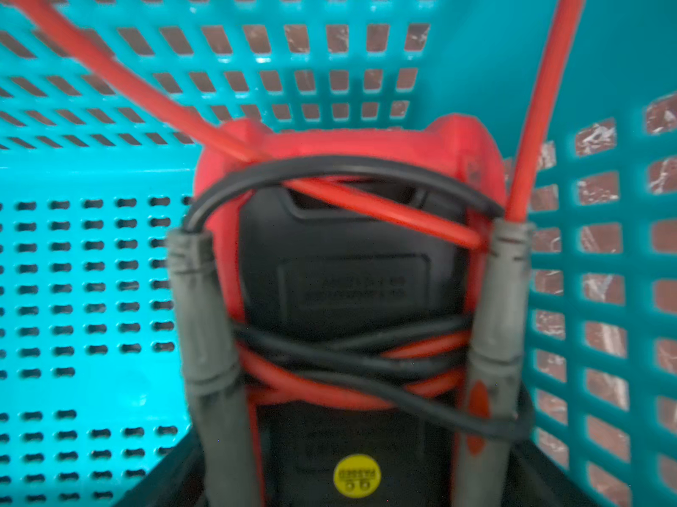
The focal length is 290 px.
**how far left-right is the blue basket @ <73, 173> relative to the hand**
Left: 12.8 cm.

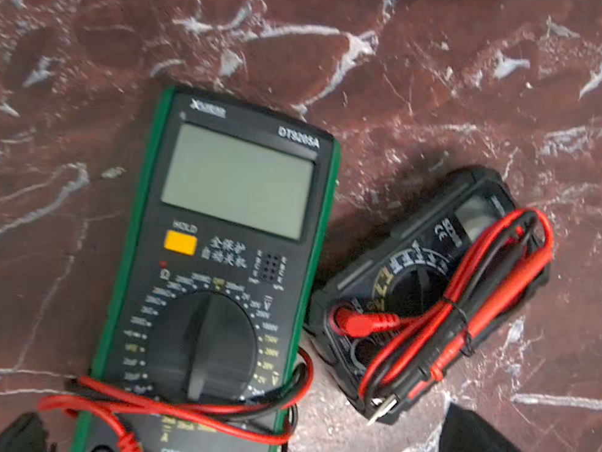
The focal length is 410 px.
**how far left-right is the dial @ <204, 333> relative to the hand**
Left: 1.7 cm.

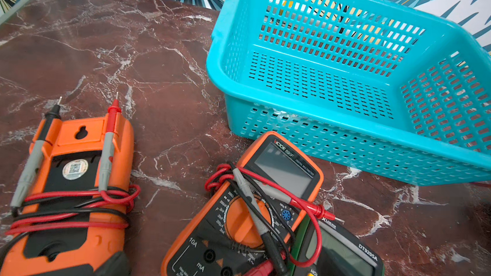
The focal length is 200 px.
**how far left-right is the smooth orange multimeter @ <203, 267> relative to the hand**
Left: 1.6 cm.

